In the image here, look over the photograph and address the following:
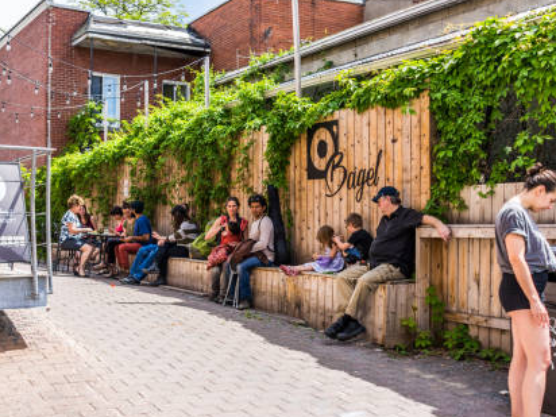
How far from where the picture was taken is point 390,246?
291 inches

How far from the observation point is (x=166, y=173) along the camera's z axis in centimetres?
1419

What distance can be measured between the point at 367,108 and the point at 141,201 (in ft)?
23.7

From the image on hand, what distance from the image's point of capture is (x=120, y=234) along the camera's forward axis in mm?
14478

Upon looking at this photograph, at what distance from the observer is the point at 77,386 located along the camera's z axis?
5516 mm

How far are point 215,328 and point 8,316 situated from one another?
2.68 meters

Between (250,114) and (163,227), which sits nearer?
(250,114)

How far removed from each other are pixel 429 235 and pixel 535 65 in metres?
2.02

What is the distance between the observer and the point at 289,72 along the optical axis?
50.9ft

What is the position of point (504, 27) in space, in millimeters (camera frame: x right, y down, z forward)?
(2196, -1756, 6398)

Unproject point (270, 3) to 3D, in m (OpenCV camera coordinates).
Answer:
(-0.24, -6.69, 21.53)

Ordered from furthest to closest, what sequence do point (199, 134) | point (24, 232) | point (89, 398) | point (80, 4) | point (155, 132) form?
point (80, 4)
point (155, 132)
point (199, 134)
point (24, 232)
point (89, 398)

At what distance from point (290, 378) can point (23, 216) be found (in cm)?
341

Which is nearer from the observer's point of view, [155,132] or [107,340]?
[107,340]

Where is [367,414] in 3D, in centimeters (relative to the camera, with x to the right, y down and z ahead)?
(68, 155, 493)

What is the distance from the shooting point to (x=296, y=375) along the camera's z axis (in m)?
6.04

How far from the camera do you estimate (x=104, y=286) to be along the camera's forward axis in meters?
12.1

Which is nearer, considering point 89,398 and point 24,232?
point 89,398

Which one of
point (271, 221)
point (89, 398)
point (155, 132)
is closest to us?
point (89, 398)

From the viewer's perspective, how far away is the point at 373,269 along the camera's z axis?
24.5 feet

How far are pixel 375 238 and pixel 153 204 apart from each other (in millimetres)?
8254

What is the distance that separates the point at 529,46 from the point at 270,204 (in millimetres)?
4866

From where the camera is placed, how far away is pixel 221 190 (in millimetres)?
11783
